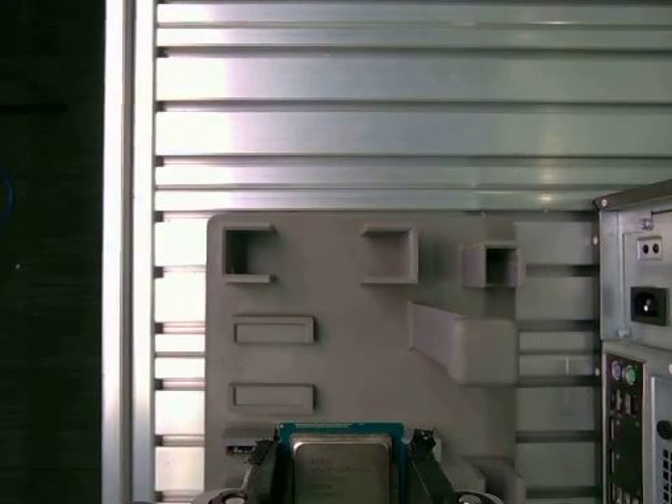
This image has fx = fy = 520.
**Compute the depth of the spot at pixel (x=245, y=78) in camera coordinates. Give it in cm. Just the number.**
37.7

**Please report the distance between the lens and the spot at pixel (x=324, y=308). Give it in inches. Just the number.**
14.4

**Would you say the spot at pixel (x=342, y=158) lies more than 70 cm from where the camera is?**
nope

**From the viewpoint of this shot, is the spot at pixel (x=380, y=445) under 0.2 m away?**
yep

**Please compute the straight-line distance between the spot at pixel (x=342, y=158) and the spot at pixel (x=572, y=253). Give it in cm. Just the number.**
18.0

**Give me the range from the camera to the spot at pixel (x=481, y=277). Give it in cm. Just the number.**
33.3

